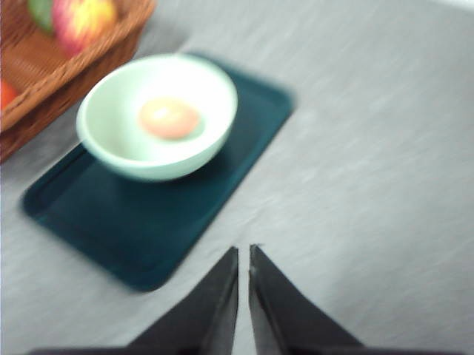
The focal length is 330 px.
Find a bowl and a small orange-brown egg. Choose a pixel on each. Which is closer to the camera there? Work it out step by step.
Bowl: at (201, 151), depth ≈ 27.5 cm
Small orange-brown egg: at (169, 119), depth ≈ 31.7 cm
Depths: 27.5 < 31.7
Closer: bowl
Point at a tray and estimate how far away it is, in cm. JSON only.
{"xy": [141, 230], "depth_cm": 29.5}
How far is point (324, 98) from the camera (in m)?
0.398
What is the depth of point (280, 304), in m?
0.083
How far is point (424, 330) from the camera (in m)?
0.257
